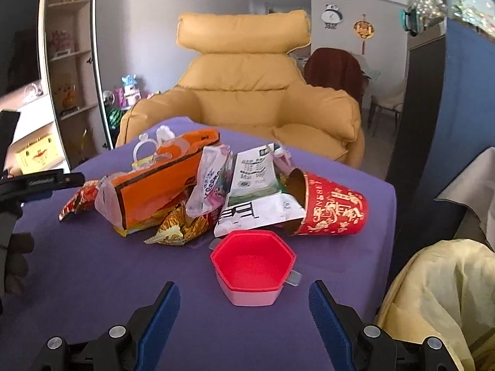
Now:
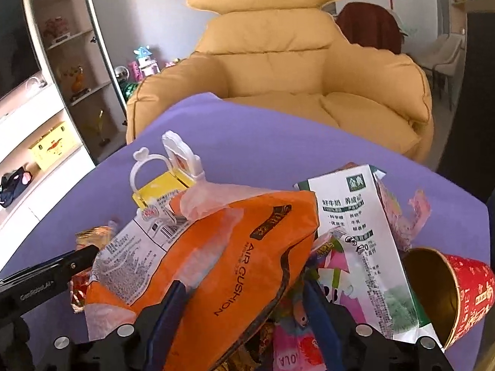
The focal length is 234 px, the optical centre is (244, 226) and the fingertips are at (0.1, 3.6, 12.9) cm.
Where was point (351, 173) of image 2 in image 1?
[262, 148]
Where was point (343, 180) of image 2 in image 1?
[257, 151]
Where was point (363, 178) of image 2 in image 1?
[268, 149]
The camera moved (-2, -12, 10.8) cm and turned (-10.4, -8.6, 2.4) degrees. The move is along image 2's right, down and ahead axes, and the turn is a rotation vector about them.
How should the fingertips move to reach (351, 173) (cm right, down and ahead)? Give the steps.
In image 1: (262, 148)
Lens distortion: noticeable, but triangulation still works here
Without the rotation = (262, 148) rotated by (10.4, 8.6, -2.4) degrees = (297, 93)
Parallax in y = 93 - 173 = -80 px
Pixels from centre = 93 - 226 = -133 px
Depth = (focal length × move down - pixels from centre × move ahead) / parallax = (234 × (-12) - (-133) × 10.8) / (-80) = (-2808 - (-1436.4)) / (-80) = -1371.6 / (-80) = 17.1 cm
Right of the camera ≈ 8.6 cm
Down from the camera ≈ -4.3 cm
Offset = (right, down, depth) - fingertips = (8.6, -4.3, 17.1) - (0.1, 3.6, 12.9) = (8.5, -7.9, 4.2) cm
Between the fingers? no
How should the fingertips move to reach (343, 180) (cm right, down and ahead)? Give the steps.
In image 1: (257, 151)
Lens distortion: small
Without the rotation = (257, 151) rotated by (10.4, 8.6, -2.4) degrees = (291, 97)
Parallax in y = 97 - 180 = -83 px
Pixels from centre = 97 - 226 = -129 px
Depth = (focal length × move down - pixels from centre × move ahead) / parallax = (234 × (-12) - (-129) × 10.8) / (-83) = (-2808 - (-1393.2)) / (-83) = -1414.8 / (-83) = 17.0 cm
Right of the camera ≈ 7.9 cm
Down from the camera ≈ -3.7 cm
Offset = (right, down, depth) - fingertips = (7.9, -3.7, 17.0) - (0.1, 3.6, 12.9) = (7.8, -7.3, 4.1) cm
Between the fingers? no
